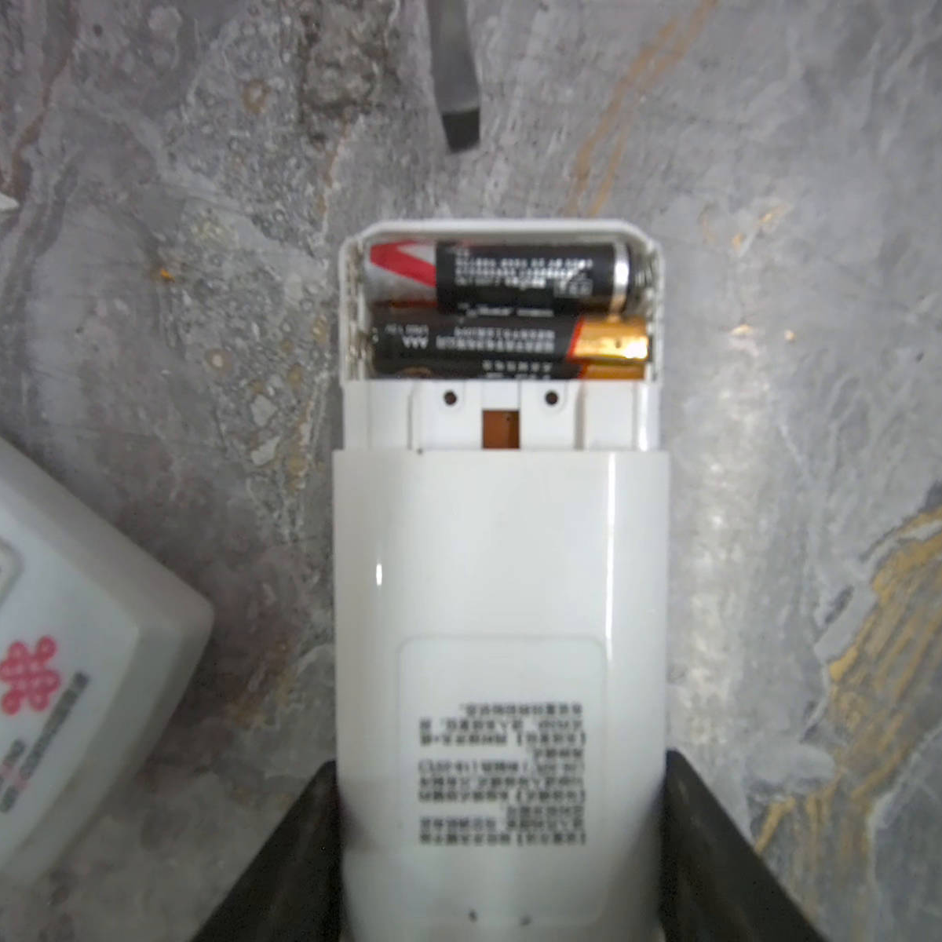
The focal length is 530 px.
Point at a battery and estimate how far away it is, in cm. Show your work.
Pixel: (548, 279)
Opposite edges: (365, 277), (634, 279)
Span in pixels = sqrt((634 - 365)^2 + (279 - 277)^2) = 269 px
Physical span ≈ 4.3 cm
Distance from the camera = focal length * physical span / span in pixels = 530 * 4.3 / 269 = 8.5 cm
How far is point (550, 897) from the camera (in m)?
0.084
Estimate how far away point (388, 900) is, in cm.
8.3
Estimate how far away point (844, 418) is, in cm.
9.4
